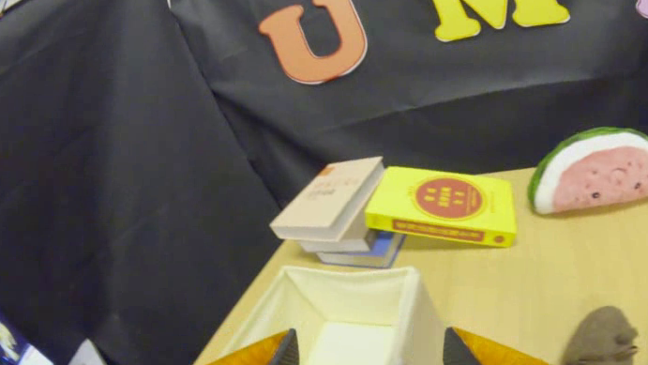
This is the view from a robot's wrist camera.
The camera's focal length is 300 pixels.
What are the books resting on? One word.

Table

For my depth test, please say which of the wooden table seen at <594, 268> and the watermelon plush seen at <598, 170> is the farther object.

watermelon plush

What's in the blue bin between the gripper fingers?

The bin is white, not blue, and it looks empty from here.

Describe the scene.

A light wooden table holds a small stack of books, a bright yellow book, a watermelon-slice plush and an open white bin. A grayish-brown object sits at the lower right, and the gripper's orange-and-black fingers show at the bottom edge. Behind the table hangs black cloth with large colorful letters on it.

